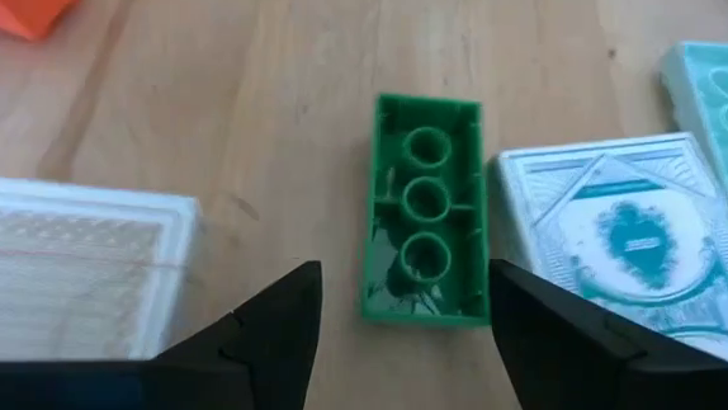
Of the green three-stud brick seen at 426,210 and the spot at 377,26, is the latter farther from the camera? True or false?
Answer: True
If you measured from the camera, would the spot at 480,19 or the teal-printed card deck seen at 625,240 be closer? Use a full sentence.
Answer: In the comparison between the spot at 480,19 and the teal-printed card deck seen at 625,240, the closer to the camera is the teal-printed card deck seen at 625,240.
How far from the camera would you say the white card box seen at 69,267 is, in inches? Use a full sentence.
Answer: The photo places the white card box seen at 69,267 at a depth of 3.9 inches.
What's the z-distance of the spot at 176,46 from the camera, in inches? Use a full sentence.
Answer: The camera is separated from the spot at 176,46 by 5.8 inches.
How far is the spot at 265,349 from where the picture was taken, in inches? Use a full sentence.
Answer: Relative to the camera, the spot at 265,349 sits at a depth of 2.5 inches.
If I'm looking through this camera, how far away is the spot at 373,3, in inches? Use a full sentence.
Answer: From the lens, the spot at 373,3 is about 6.4 inches away.
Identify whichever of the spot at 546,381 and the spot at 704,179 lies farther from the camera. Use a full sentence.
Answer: Looking at the spot at 546,381 and the spot at 704,179, the one further back is the spot at 704,179.
